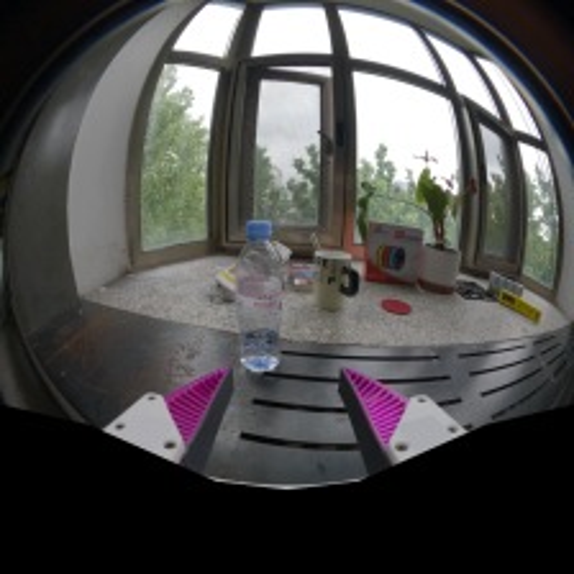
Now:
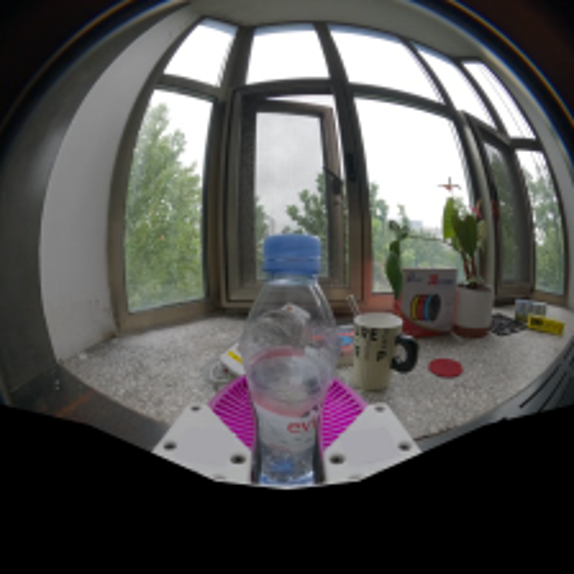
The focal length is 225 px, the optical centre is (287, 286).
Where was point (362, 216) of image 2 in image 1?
[346, 176]
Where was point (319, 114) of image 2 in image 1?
[319, 82]
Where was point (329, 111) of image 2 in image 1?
[328, 81]
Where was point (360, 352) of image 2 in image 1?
[316, 277]
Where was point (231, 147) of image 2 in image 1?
[236, 111]
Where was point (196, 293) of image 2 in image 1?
[199, 236]
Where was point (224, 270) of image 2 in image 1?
[225, 215]
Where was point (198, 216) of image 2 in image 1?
[204, 167]
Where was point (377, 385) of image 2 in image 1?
[330, 305]
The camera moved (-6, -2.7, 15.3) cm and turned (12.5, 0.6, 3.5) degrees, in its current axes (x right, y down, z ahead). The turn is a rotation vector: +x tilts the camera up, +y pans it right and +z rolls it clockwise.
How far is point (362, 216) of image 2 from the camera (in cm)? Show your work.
In image 1: (346, 176)
Lens distortion: too large to triangulate
Depth by eye ≈ 78.8 cm
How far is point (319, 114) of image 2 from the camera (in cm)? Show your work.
In image 1: (319, 82)
Lens distortion: too large to triangulate
Depth by eye ≈ 84.3 cm
